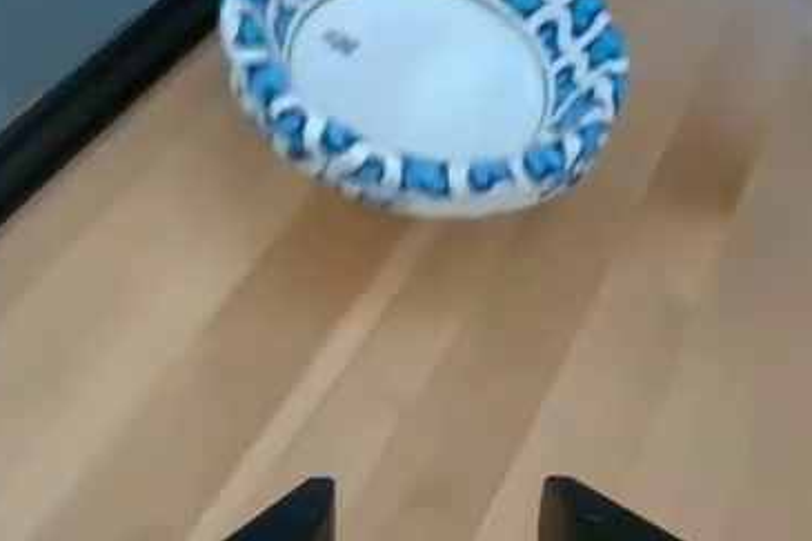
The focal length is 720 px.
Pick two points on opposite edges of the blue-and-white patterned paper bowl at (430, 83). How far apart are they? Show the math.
True span: about 17.5 cm
Edges: (236, 94), (624, 94)
Span in the image = 624 - 236 = 388 px
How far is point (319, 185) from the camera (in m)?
0.348
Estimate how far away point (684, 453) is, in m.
0.321
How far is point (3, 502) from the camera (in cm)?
26.1
